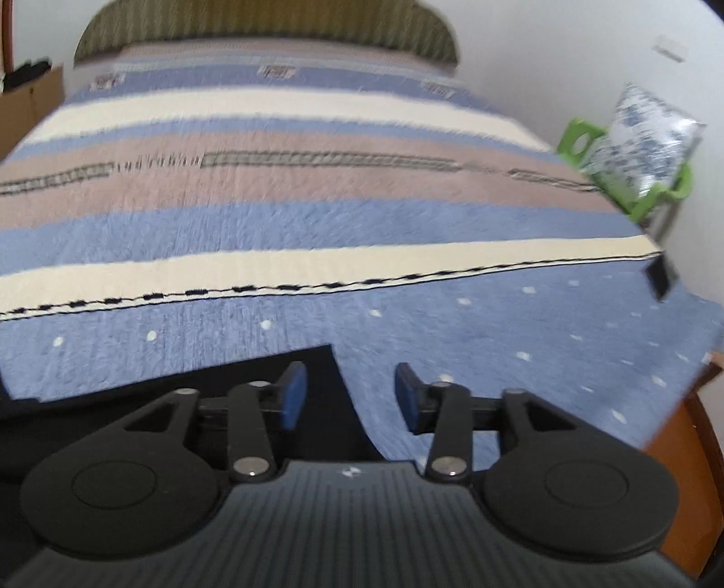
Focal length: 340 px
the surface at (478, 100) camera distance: 103 cm
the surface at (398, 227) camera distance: 39 cm
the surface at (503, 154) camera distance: 66 cm
